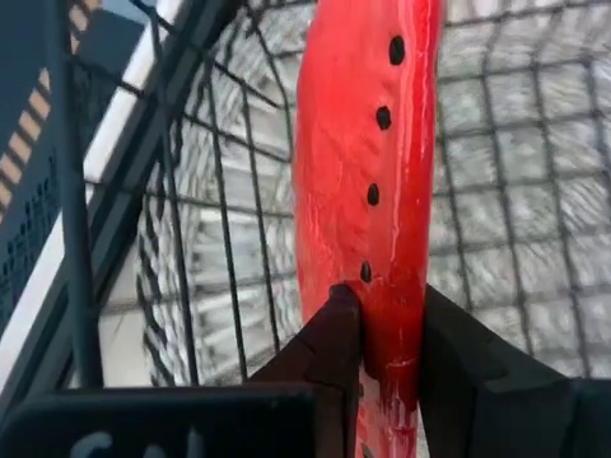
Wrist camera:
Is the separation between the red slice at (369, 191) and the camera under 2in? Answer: No.
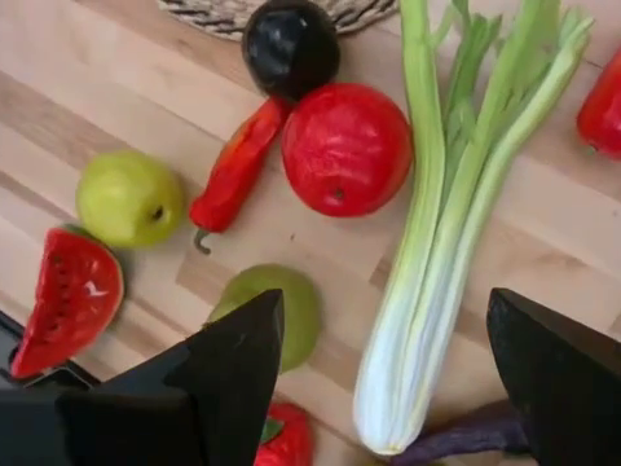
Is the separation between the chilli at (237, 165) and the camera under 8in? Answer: No.
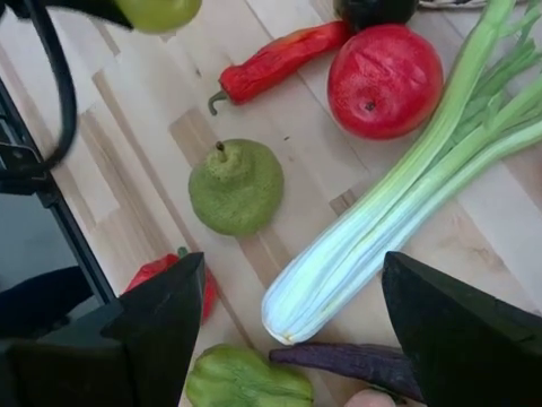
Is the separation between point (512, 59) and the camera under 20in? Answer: Yes.
